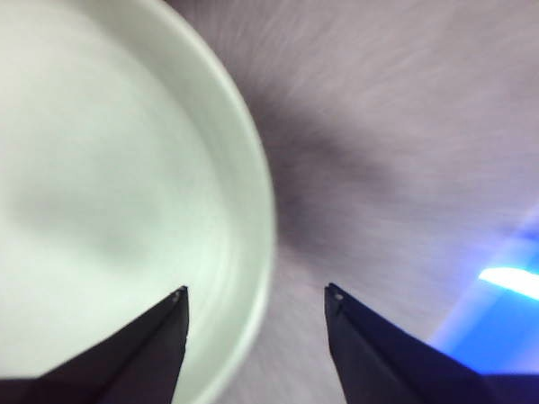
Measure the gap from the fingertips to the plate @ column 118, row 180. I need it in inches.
around 3.7 in

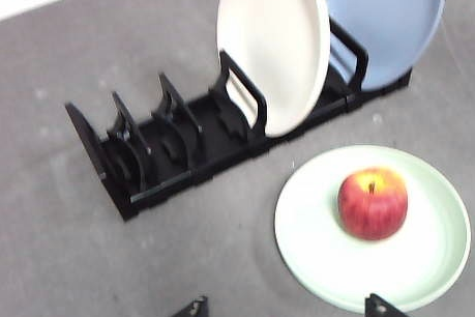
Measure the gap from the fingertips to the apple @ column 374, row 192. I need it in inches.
around 13.9 in

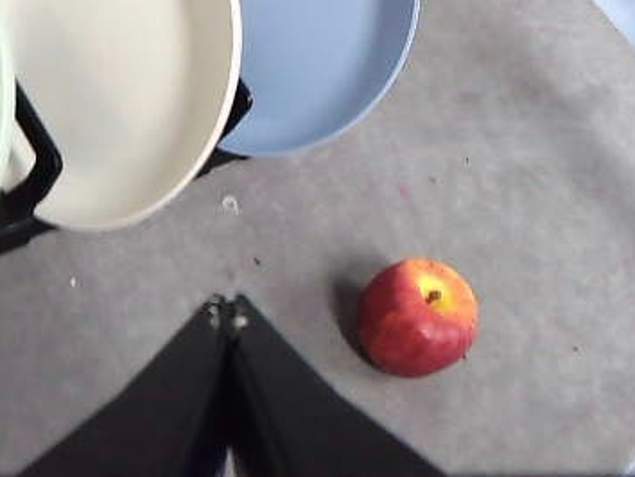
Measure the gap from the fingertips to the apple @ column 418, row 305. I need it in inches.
around 15.5 in

